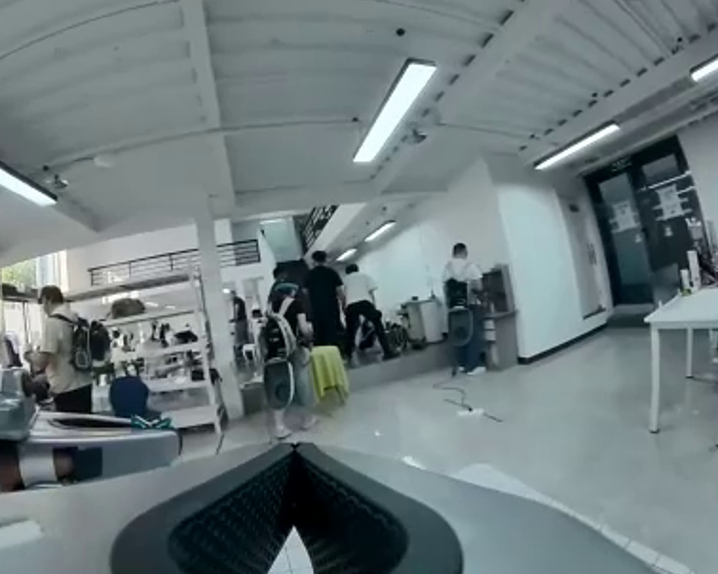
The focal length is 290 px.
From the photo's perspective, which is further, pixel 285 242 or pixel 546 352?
pixel 285 242

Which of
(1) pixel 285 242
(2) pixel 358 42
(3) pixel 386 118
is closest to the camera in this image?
(2) pixel 358 42

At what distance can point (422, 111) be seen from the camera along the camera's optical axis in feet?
8.768

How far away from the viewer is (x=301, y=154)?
118.66 inches

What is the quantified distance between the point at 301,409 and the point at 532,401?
2207mm

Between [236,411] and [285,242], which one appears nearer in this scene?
[236,411]

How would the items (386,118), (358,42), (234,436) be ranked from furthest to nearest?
(234,436), (386,118), (358,42)

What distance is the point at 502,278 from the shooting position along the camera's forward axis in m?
3.715

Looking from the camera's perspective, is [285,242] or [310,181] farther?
[285,242]

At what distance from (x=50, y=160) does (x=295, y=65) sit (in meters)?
2.276

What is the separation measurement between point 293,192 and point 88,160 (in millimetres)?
2527

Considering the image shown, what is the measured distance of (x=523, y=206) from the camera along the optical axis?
3.864 m

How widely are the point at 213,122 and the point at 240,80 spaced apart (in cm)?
36.8

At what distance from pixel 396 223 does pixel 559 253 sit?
2.814 meters

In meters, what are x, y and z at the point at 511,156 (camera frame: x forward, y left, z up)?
(3.958, -2.274, 1.887)

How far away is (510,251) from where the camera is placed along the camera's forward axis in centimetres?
366.1

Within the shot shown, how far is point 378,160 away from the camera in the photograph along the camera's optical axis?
11.813 feet

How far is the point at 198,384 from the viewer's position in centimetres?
265.3

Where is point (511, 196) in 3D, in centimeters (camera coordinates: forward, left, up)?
(381.9, -212.3, 123.7)

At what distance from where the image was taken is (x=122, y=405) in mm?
2069

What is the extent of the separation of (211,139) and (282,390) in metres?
2.238

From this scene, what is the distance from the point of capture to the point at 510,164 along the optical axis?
3917 millimetres

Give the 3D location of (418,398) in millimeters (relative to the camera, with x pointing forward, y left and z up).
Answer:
(3103, -694, -1221)
